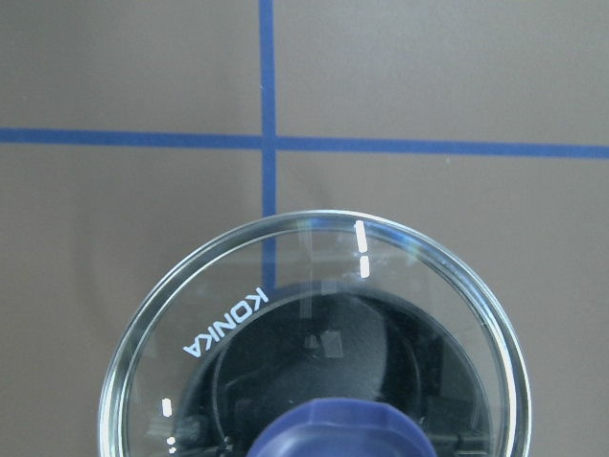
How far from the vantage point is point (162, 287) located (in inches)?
7.84

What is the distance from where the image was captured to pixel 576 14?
0.343 metres

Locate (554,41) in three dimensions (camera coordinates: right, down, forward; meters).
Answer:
(0.192, -0.144, 0.341)

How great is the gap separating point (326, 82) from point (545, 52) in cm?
17.2

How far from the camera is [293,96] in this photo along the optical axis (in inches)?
12.65

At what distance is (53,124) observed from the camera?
304 mm

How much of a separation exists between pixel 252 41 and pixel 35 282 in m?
0.225

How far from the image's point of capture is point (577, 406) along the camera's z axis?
0.343 meters

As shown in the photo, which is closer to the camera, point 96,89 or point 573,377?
point 96,89

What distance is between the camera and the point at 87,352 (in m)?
0.306

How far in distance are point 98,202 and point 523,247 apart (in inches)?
12.28

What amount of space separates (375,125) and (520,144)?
0.113 metres

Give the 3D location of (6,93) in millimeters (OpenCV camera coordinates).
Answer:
(-202, -92, 301)

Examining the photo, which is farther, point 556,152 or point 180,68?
point 556,152

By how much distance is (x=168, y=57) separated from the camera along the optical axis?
312 millimetres

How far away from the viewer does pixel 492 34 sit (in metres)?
0.336

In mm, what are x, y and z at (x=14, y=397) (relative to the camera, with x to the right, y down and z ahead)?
(-197, 115, 301)

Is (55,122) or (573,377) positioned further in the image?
(573,377)

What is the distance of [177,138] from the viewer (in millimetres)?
313

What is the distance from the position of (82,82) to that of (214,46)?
0.094 meters

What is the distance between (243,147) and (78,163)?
113 millimetres
